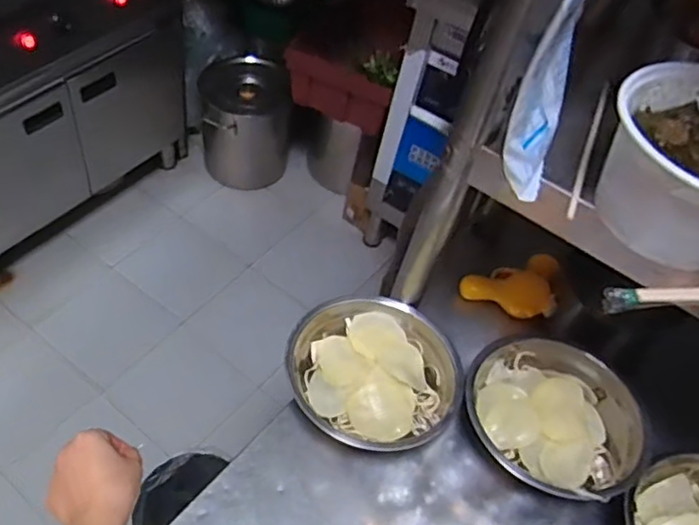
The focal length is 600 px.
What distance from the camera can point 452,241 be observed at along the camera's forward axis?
848mm

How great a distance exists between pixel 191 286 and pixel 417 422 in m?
1.188

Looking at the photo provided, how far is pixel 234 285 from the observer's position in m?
1.753

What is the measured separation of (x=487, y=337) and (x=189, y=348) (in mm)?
981

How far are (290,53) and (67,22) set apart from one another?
23.09 inches

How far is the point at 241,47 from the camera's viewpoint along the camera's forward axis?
6.792ft

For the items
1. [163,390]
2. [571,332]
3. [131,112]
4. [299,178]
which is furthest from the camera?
[299,178]

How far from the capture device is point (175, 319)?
160.8cm

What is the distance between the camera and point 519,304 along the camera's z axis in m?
0.799

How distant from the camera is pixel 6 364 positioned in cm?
140.3

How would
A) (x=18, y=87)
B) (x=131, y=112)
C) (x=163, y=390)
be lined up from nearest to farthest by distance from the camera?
1. (x=18, y=87)
2. (x=163, y=390)
3. (x=131, y=112)

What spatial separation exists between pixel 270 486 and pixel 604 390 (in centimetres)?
39.1

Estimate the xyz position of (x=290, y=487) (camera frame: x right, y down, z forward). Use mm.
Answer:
(-65, 243, 617)

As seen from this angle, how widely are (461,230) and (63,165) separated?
1150mm

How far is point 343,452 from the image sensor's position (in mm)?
653

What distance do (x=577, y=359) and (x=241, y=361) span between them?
3.302ft

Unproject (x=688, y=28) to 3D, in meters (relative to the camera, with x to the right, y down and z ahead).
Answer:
(0.276, -0.190, 0.583)

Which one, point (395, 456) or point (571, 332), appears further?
point (571, 332)

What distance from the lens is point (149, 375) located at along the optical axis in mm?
1493

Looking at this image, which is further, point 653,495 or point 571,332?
point 571,332

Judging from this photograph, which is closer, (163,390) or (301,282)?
(163,390)

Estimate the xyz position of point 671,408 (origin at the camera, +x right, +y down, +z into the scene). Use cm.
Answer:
(37.1, 17.9, 76.1)

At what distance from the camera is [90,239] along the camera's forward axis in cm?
173.0
